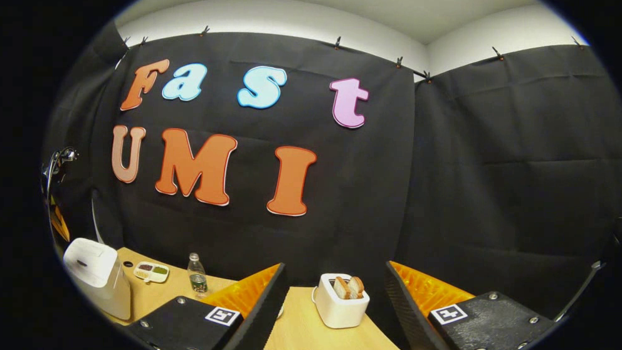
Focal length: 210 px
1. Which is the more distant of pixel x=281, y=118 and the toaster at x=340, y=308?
pixel x=281, y=118
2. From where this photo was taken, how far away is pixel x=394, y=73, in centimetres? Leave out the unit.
91.9
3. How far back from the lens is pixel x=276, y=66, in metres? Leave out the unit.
0.793
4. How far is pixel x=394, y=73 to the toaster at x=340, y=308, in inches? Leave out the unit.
48.4
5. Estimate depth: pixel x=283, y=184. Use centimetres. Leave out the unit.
80.3
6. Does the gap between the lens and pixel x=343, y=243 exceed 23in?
Yes.
